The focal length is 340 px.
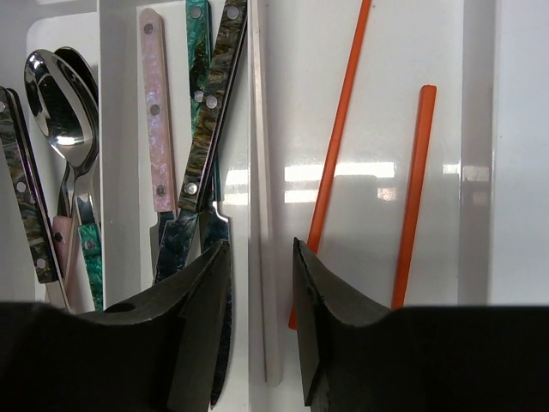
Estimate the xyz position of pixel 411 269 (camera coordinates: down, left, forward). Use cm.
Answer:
(3.0, -7.0, 17.2)

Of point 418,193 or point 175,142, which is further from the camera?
point 175,142

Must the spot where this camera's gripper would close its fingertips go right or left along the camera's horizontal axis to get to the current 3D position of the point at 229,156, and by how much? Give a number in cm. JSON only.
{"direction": "left", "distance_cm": 1.9}

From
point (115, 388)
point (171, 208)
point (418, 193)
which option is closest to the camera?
point (115, 388)

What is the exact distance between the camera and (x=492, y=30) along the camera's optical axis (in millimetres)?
156

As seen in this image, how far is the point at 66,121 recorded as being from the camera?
18.5 cm

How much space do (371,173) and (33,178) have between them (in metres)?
0.191

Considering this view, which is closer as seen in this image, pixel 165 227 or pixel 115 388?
pixel 115 388

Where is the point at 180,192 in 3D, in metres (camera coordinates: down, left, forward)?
(-0.010, 0.050, 0.180)

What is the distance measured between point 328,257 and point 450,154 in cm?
8.0

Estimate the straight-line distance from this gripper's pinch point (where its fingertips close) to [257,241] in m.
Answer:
0.024

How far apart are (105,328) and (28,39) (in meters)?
0.247

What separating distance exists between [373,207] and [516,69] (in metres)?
0.094

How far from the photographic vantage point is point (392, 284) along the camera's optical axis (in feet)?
0.572

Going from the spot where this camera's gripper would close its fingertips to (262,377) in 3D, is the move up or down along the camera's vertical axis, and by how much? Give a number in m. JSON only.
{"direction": "down", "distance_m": 0.077}

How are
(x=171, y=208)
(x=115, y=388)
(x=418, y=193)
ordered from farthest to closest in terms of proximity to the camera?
(x=171, y=208) → (x=418, y=193) → (x=115, y=388)

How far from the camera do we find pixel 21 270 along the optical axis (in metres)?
0.215

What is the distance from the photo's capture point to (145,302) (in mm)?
79

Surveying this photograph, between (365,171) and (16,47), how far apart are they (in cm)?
22.5

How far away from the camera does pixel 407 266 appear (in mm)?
171

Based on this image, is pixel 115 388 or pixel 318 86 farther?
pixel 318 86

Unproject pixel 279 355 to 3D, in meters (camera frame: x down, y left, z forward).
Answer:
(0.080, -0.002, 0.185)

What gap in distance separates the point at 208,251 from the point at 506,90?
0.522ft

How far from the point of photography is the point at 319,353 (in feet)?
0.213

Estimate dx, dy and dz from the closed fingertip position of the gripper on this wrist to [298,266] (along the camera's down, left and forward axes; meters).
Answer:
(0.002, -0.015, -0.034)

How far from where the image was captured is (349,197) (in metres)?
0.177

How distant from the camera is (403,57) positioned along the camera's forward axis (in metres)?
0.168
